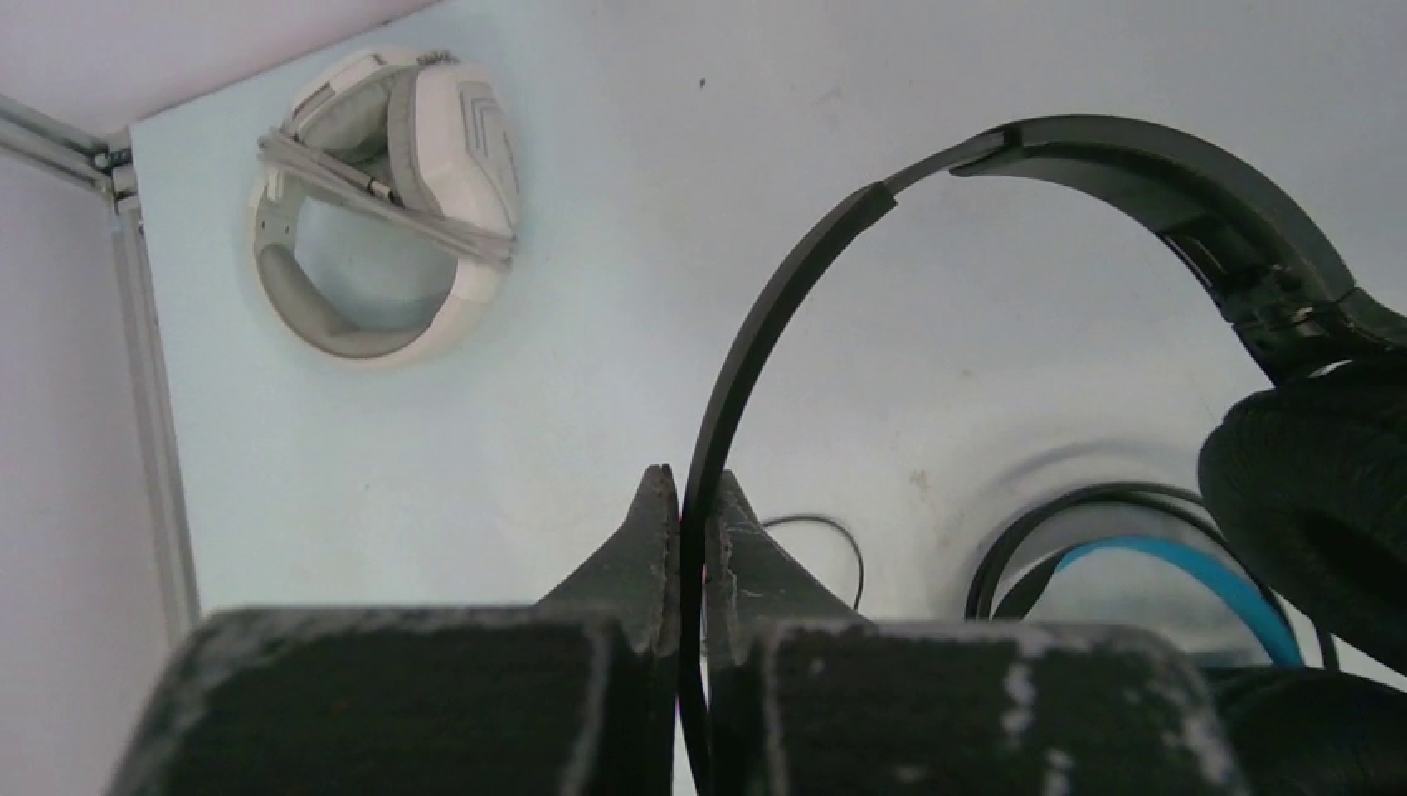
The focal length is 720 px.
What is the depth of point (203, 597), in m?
0.501
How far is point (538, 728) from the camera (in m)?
0.031
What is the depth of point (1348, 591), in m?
0.134
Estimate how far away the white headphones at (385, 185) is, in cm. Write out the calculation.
Real span ≈ 19.7 cm
Opposite edges: (371, 365), (397, 48)
Span in pixels = √((397 - 371)² + (365 - 48)²) = 318 px
Depth = focal length × real span / span in pixels = 720 × 19.7 / 318 = 44.6 cm
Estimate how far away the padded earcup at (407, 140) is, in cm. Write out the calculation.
Real span ≈ 7.9 cm
Opposite edges: (399, 75), (417, 210)
Span in pixels = √((417 - 399)² + (210 - 75)²) = 136 px
Depth = focal length × real span / span in pixels = 720 × 7.9 / 136 = 41.8 cm
